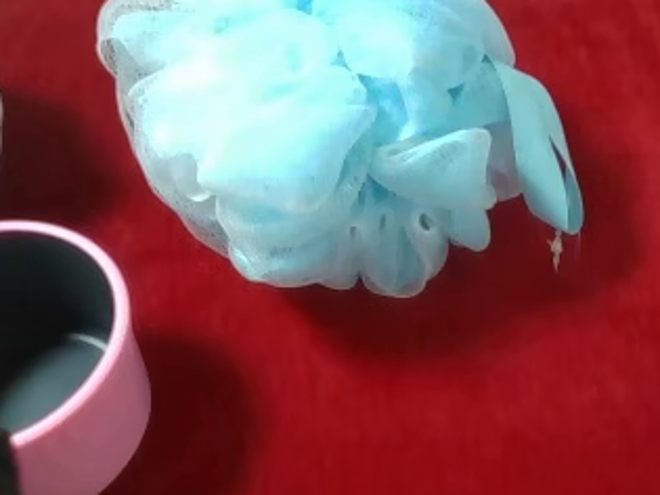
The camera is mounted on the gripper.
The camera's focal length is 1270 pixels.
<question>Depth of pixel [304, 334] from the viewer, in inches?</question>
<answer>The depth is 18.5 in.</answer>
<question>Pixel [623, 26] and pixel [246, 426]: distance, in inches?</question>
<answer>That's roughly 10.1 in.</answer>
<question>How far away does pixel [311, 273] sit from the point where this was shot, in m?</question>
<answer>It's about 0.430 m away.</answer>
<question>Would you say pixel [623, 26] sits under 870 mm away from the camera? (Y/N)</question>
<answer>Y</answer>
